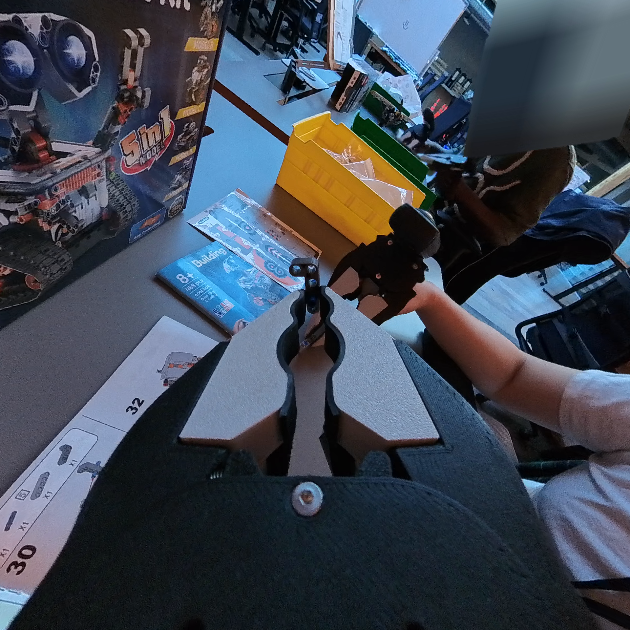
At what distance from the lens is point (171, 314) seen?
26.0cm

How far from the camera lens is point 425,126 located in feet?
3.762

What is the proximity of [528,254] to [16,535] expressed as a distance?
4.812ft

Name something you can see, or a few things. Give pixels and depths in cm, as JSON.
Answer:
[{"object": "grey table", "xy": [238, 150], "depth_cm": 49.0}, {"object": "black L-shaped beam", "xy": [306, 276], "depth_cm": 13.8}, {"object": "blue building booklet", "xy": [221, 283], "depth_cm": 30.6}, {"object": "open instruction sheet", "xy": [112, 395], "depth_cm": 20.2}, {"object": "robot kit box", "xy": [92, 129], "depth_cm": 15.8}]

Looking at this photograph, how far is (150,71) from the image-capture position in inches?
6.70

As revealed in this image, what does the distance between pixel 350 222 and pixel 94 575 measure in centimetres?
51.1

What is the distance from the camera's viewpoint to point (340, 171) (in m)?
0.437

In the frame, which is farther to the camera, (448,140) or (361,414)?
(448,140)

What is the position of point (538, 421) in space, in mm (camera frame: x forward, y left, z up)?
(376, -318, -152)

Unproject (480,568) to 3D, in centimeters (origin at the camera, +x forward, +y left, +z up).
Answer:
(4.2, -2.6, -4.0)

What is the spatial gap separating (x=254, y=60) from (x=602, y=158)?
7318 millimetres

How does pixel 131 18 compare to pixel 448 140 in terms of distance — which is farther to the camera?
pixel 448 140

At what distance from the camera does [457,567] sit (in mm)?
42

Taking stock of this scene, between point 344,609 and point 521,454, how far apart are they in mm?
2277

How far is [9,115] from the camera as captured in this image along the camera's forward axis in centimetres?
11.9

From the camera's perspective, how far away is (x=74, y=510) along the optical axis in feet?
0.522

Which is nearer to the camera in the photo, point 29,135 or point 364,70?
point 29,135

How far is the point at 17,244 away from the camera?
0.159m
